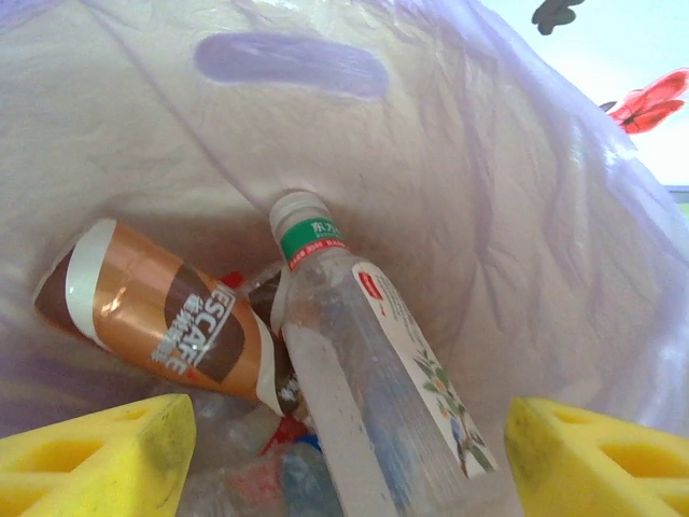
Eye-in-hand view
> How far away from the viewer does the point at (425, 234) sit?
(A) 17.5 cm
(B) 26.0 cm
(B)
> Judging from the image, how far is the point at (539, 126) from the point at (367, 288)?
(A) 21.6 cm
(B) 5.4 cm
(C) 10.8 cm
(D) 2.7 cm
(C)
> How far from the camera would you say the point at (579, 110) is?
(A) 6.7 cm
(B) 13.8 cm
(B)
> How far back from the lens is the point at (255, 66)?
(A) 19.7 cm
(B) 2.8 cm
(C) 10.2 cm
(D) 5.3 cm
(A)
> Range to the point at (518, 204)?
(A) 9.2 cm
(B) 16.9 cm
(B)
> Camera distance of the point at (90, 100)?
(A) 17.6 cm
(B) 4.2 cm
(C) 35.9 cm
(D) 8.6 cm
(A)
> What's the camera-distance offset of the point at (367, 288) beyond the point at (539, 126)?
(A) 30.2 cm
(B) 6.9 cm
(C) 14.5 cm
(B)
